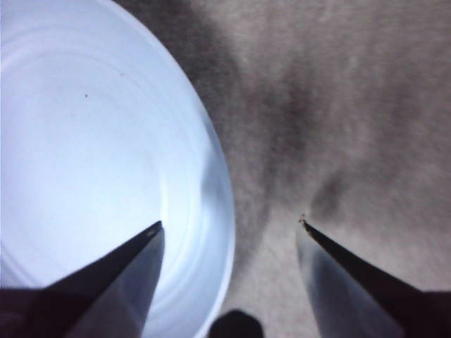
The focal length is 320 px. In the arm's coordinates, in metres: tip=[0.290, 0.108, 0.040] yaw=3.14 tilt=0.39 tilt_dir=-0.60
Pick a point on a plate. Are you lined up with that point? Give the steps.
Plate: at (111, 151)
Going straight down, the gripper lands at: (254, 219)
Gap right in the picture ≈ -0.074 m
Gap up in the picture ≈ 0.031 m
Picture right, in the arm's axes = (cos(yaw), sin(yaw)) = (cos(3.14), sin(3.14)) = (-1.000, 0.002)
Picture up, in the arm's axes = (-sin(yaw), cos(yaw)) = (-0.002, -1.000)
Move = gap right × picture right + gap up × picture up = -0.074 × (-1.000, 0.002) + 0.031 × (-0.002, -1.000) = (0.074, -0.031) m
Target = tip + move = (0.290, 0.108) + (0.074, -0.031) = (0.364, 0.077) m
Length of the move = √(0.074² + (-0.031)²) = 0.080 m
Lined up (within 0.02 m)? 0.080 ≥ 0.02, so no
